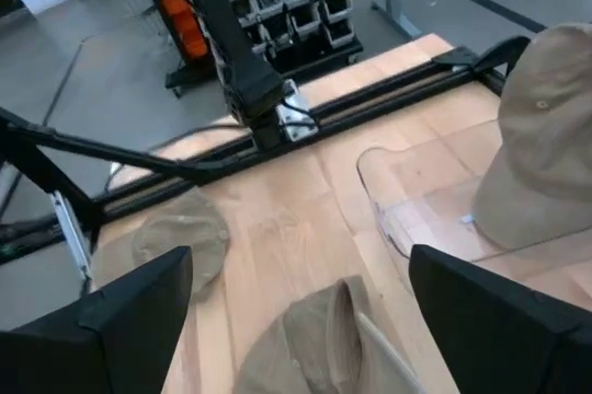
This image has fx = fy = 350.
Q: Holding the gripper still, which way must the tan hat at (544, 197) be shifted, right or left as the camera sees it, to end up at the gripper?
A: Left
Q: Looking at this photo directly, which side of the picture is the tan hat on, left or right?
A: Right
